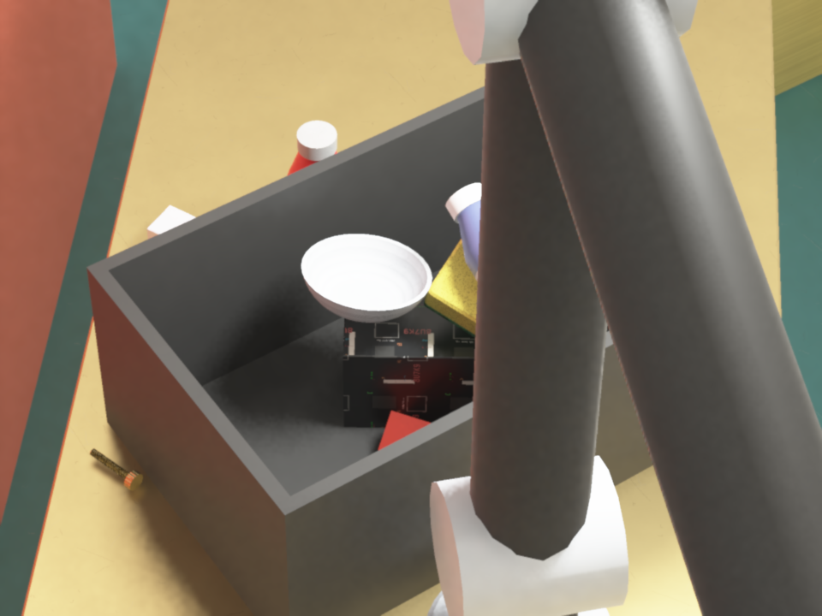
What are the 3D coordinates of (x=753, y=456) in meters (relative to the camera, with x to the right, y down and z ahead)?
(0.147, 0.064, 1.003)

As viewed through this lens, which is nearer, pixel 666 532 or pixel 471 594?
pixel 471 594

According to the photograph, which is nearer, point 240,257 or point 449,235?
point 240,257

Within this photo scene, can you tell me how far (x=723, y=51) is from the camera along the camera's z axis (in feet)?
6.698

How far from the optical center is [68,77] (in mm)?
2954

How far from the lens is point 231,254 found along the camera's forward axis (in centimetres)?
169.1

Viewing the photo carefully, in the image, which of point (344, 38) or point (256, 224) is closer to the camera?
point (256, 224)

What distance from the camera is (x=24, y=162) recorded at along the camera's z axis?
8.957ft

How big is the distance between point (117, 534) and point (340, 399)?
20.2 centimetres

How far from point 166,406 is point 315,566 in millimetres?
159

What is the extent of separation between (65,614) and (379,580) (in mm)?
224

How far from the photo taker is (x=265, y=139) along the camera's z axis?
6.427ft

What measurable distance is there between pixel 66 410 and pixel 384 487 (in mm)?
1390

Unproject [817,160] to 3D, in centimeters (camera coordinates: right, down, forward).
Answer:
(55.3, -20.1, 317.3)

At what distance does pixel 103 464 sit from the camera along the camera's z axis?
1.716 metres

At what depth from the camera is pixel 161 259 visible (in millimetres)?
1649

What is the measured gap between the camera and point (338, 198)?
1.722 meters
